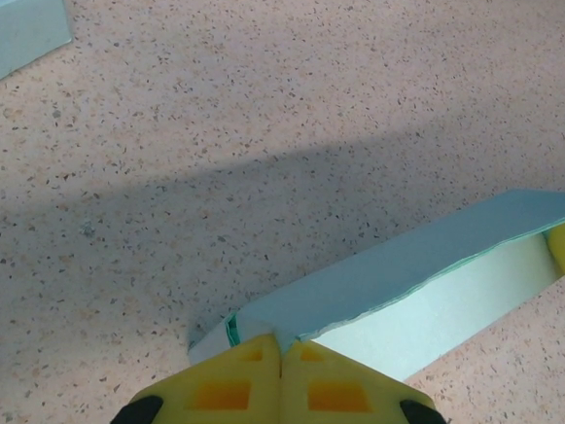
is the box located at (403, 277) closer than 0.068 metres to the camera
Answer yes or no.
No
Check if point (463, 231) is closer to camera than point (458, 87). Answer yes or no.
Yes
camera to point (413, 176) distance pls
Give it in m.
Approximately 0.296 metres
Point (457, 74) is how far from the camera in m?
Approximately 0.359 metres
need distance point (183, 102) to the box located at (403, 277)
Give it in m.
Approximately 0.188 metres
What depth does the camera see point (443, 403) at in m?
Approximately 0.241 metres
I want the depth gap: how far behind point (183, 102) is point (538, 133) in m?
Approximately 0.130 metres
